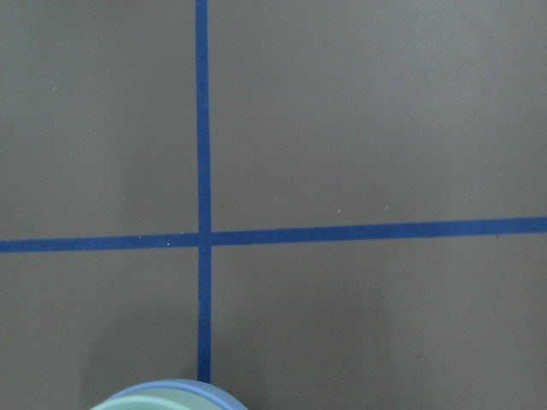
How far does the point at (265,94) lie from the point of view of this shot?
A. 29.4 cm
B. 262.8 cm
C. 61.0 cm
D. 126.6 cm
A
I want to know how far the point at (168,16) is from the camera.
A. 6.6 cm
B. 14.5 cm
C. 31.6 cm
C
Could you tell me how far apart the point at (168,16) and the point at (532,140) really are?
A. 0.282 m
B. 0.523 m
A
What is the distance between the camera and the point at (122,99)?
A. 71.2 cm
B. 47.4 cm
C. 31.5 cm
C
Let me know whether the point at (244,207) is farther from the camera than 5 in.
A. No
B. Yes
B
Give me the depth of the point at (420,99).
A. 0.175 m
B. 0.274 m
B
